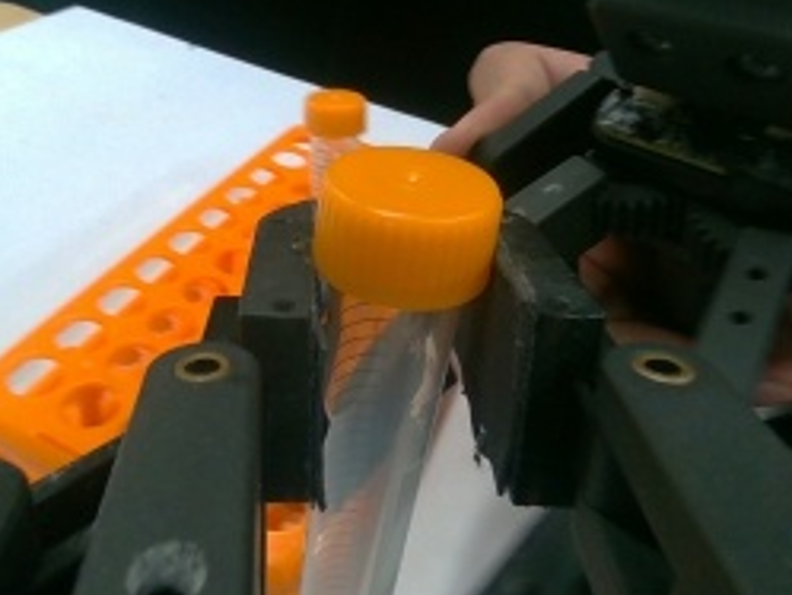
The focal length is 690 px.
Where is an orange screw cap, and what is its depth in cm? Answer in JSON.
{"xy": [405, 233], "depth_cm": 8.2}
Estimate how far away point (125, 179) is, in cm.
40.8
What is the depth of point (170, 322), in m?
0.26
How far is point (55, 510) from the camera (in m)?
0.07
